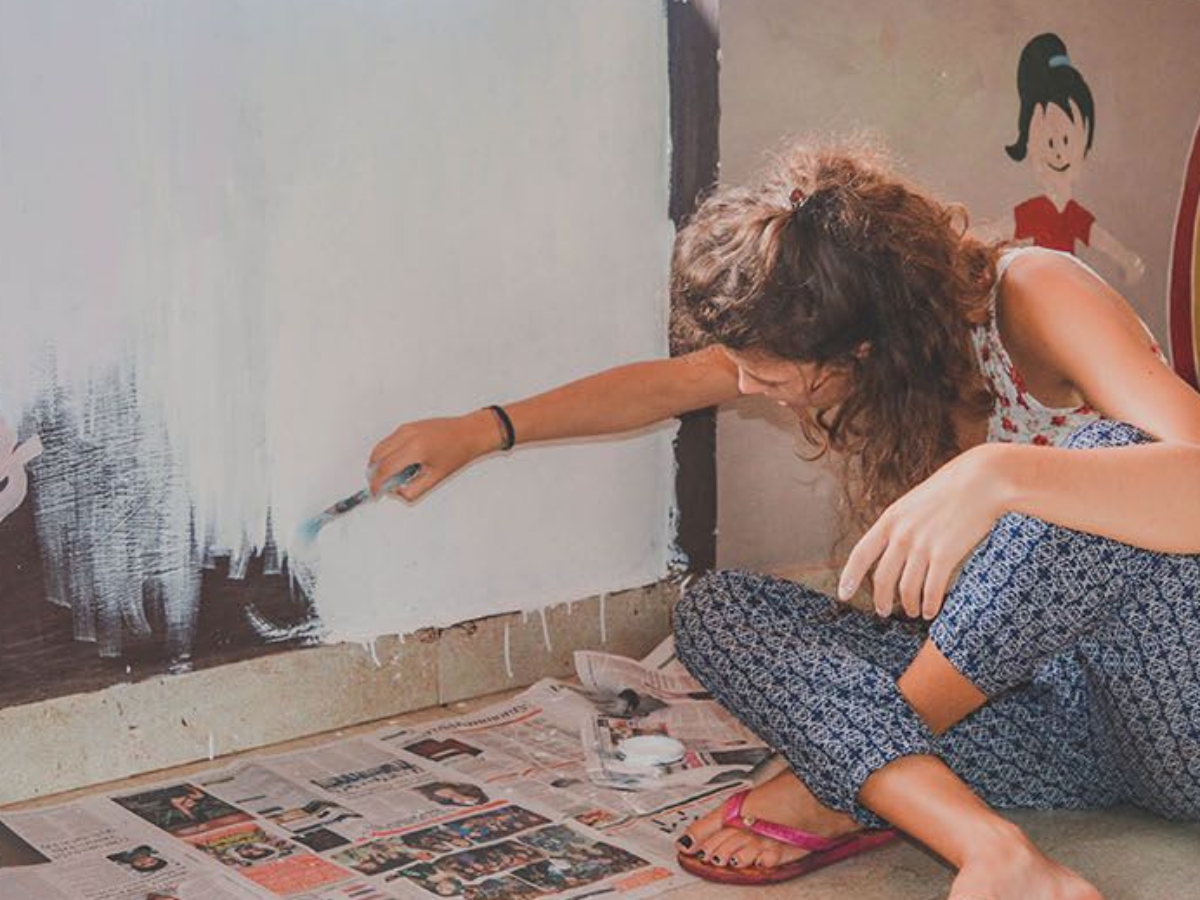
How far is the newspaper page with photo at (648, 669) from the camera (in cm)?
269.5
